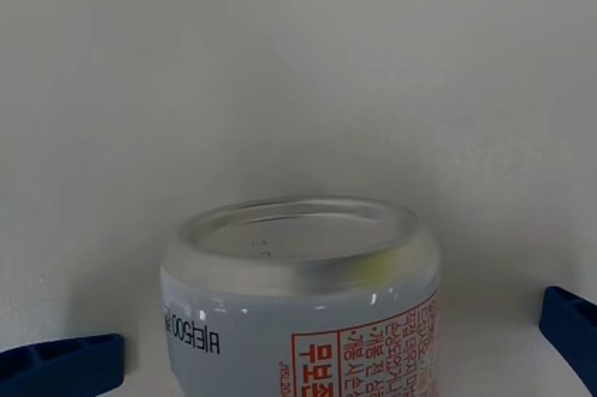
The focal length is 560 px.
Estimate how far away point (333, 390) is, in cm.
8.3
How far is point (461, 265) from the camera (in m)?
0.133
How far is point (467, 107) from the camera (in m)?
0.131
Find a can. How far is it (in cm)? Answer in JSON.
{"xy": [304, 394], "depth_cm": 8.2}
